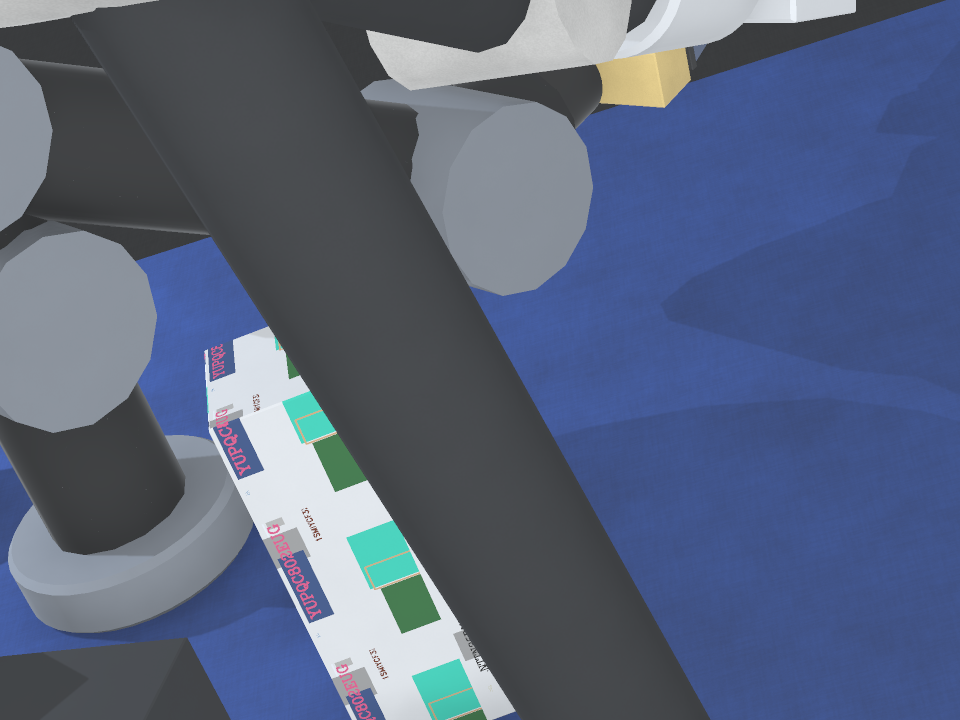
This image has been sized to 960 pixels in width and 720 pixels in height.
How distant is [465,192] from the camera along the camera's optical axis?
4.061 ft

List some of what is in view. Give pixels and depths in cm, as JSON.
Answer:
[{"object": "box", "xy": [340, 547], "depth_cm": 104.7}]

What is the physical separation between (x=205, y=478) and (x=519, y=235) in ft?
0.727

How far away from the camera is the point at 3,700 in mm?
1093

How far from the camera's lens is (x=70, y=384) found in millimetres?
1209

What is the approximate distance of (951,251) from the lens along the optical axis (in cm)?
130.3

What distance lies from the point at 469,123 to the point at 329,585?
0.297 meters

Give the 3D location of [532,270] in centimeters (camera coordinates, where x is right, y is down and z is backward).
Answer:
(2.8, -4.9, -127.9)

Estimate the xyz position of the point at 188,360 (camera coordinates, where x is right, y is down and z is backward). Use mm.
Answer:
(-186, 0, -1502)

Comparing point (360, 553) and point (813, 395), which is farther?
point (813, 395)

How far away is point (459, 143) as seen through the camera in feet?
4.045

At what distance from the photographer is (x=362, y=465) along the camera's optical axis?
68.9cm

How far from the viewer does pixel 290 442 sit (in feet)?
3.335

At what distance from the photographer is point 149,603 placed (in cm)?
126.4

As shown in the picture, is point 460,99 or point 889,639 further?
point 460,99

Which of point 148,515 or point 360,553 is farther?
point 148,515

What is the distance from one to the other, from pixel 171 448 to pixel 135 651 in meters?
0.271

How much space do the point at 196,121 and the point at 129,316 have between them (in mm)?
639
